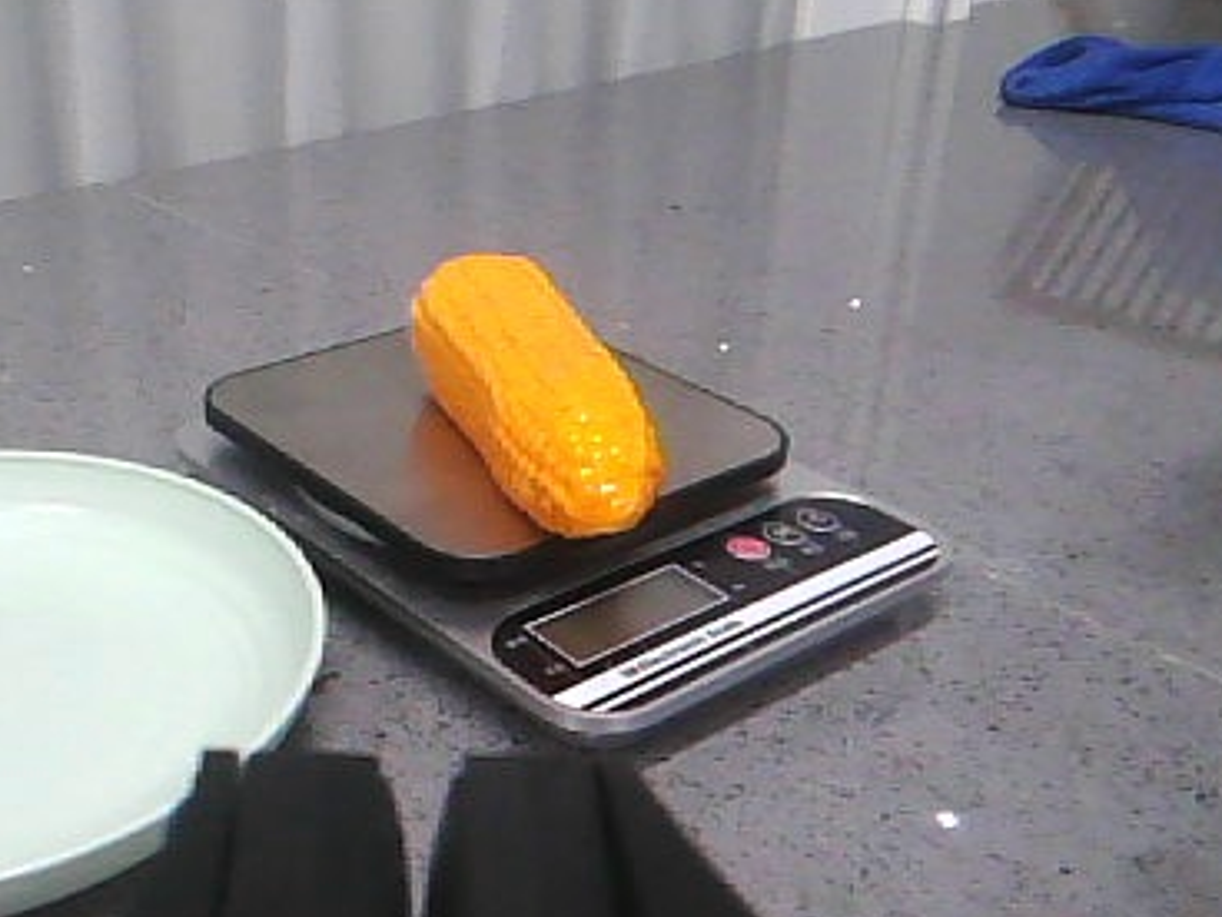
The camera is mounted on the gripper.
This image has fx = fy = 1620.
**Does the corn measure less than 100 mm in width? Return JSON.**
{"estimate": true}

**Along the camera's axes, how far is it from the scale at x=609, y=639 to the corn at x=559, y=423 in each of left/right, up/down and forward/back? Answer in millimeters. Positive means right and down and forward. Return JSON.**
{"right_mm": -12, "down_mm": -55, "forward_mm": 10}

